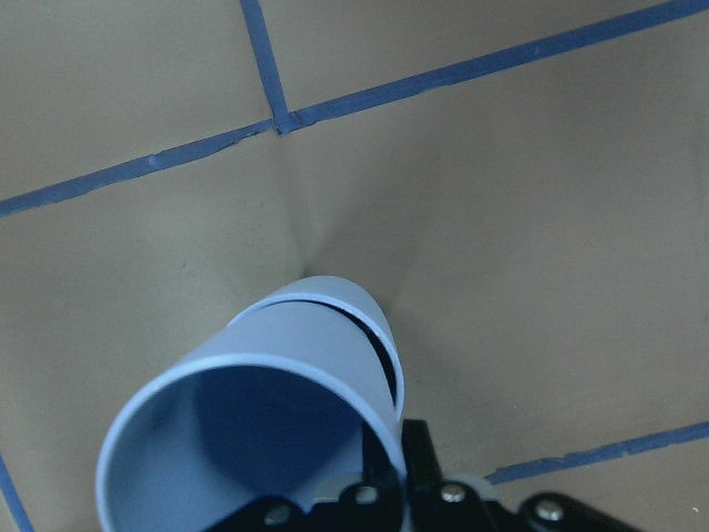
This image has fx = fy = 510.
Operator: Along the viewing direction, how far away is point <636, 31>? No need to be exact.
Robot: I'd estimate 11 in.
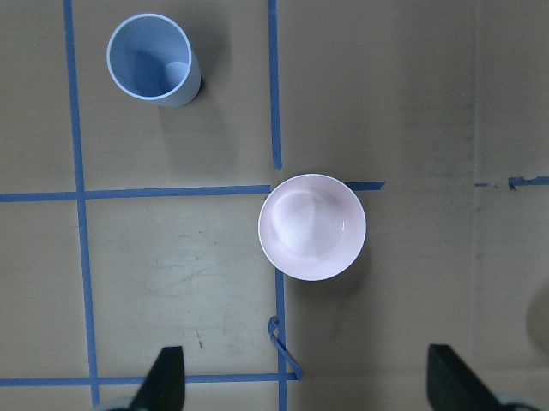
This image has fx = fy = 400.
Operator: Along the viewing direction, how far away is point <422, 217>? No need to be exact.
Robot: I'd estimate 19 in.
